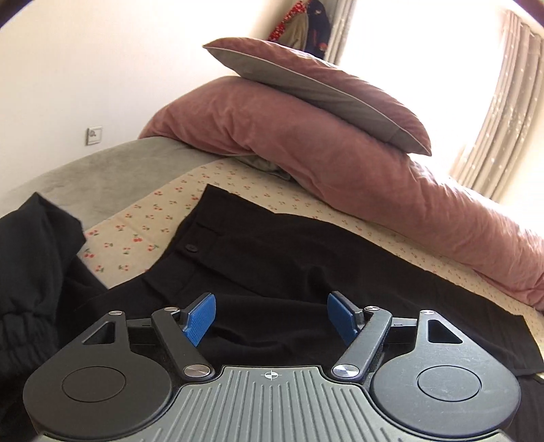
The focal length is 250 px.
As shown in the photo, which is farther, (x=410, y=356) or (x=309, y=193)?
(x=309, y=193)

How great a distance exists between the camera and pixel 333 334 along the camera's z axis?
28.0cm

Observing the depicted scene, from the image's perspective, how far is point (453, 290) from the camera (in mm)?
445

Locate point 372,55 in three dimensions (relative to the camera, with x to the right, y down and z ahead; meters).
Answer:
(0.945, -1.696, 1.831)

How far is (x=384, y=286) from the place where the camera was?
379mm

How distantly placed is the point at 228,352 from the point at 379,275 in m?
0.29

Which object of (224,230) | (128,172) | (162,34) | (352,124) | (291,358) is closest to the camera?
(291,358)

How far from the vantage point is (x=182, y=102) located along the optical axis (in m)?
0.61

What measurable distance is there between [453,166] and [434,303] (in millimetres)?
2259

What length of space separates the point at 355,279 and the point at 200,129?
1.648 feet

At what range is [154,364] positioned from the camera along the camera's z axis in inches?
2.35

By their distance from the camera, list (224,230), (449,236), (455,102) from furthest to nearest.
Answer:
(455,102) → (449,236) → (224,230)

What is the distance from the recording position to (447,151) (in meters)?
1.92

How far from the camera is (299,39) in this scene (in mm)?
1725

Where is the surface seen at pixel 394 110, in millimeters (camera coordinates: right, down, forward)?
(298, -304, 516)

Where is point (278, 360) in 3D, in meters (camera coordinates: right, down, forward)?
(0.006, 0.130, 0.240)

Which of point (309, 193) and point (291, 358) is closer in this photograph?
point (291, 358)

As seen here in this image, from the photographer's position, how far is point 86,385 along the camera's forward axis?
4.5 cm

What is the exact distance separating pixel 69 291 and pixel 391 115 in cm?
69.2

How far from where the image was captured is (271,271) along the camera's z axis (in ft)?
1.11

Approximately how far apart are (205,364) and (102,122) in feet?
4.39

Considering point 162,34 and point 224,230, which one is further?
point 162,34

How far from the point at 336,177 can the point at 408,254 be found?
245 millimetres
